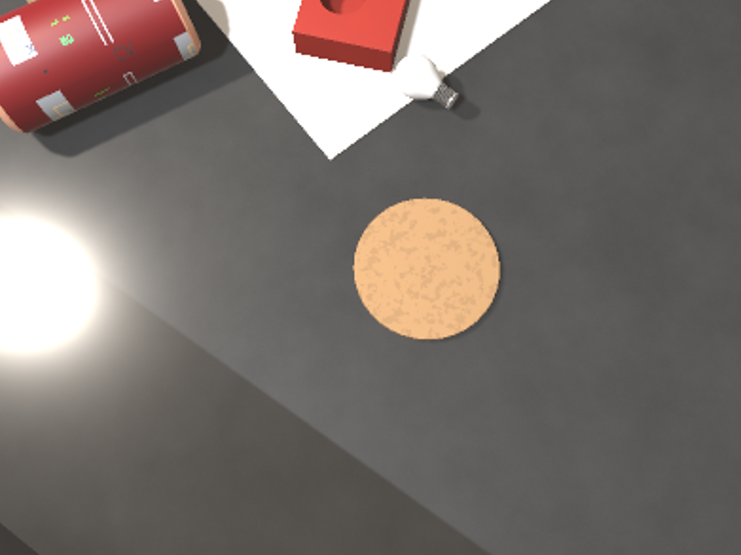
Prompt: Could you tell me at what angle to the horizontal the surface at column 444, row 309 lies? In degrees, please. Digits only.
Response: 0

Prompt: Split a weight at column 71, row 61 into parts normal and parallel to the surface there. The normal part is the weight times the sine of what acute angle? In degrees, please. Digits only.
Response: 44

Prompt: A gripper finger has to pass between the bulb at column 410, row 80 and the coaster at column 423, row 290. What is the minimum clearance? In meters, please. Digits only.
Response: 0.057

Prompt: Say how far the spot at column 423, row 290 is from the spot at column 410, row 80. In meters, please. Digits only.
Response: 0.127

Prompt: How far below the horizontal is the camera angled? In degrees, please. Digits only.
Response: 76

